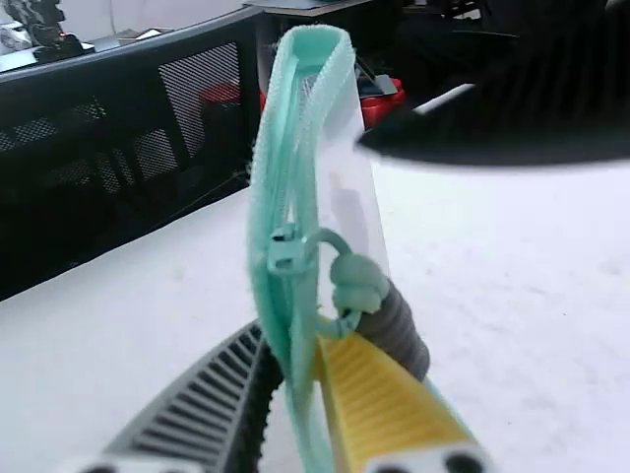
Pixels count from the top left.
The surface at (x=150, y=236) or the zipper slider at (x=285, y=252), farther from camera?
the surface at (x=150, y=236)
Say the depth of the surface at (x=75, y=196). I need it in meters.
0.552 m
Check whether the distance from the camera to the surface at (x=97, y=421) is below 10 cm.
no
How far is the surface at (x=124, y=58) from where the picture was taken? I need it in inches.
18.6 in
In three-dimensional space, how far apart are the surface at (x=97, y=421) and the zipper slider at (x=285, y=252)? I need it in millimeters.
282 mm
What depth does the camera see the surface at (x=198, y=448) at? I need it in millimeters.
85 mm
